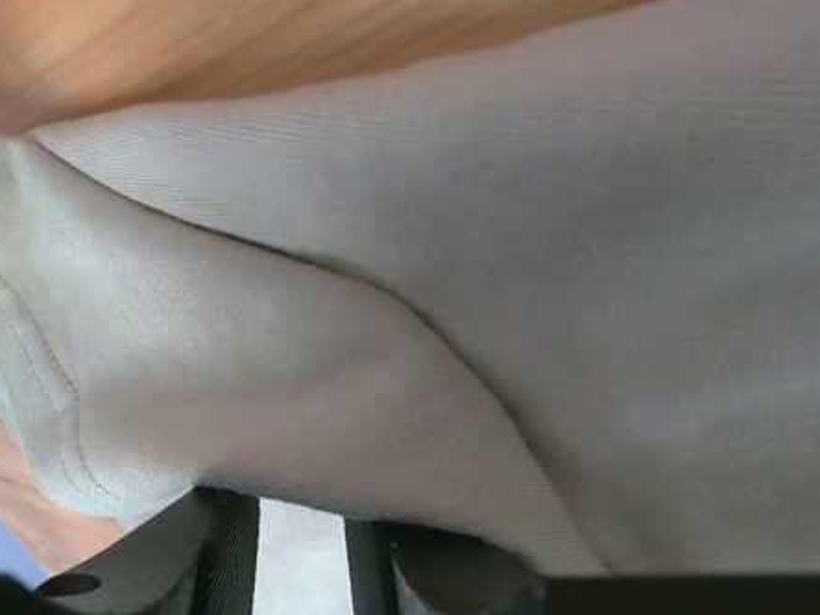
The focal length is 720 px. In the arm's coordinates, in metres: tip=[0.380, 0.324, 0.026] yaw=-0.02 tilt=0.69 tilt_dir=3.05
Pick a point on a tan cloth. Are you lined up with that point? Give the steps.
Tan cloth: at (556, 294)
Going straight down, the gripper lands at: (323, 438)
Error right in the picture ≈ 0.038 m
Error up in the picture ≈ 0.063 m
Picture right, in the arm's axes = (cos(yaw), sin(yaw)) = (cos(-0.02), sin(-0.02)) = (1.000, -0.020)
Picture up, in the arm's axes = (-sin(yaw), cos(yaw)) = (0.020, 1.000)
Move = error right · picture right + error up · picture up = 0.038 · (1.000, -0.020) + 0.063 · (0.020, 1.000) = (0.039, 0.062) m
Target = tip + move = (0.380, 0.324) + (0.039, 0.062) = (0.419, 0.386) m
Length of the move = √(0.039² + 0.062²) = 0.073 m
Lined up (within 0.02 m)? 0.073 ≥ 0.02, so no
